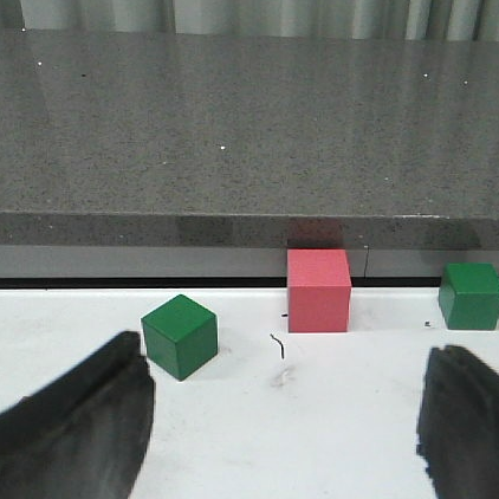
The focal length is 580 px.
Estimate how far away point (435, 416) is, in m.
0.108
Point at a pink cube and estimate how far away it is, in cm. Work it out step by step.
Location: (317, 271)
Opposite edges: (319, 250), (319, 331)
Size in the image = 331 − 250 = 81 px
True size ≈ 8.1 cm
Distance from the camera = focal length × true size / size in the image = 580 × 8.1 / 81 = 58.0 cm
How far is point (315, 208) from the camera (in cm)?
58.8
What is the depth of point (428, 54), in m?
1.016
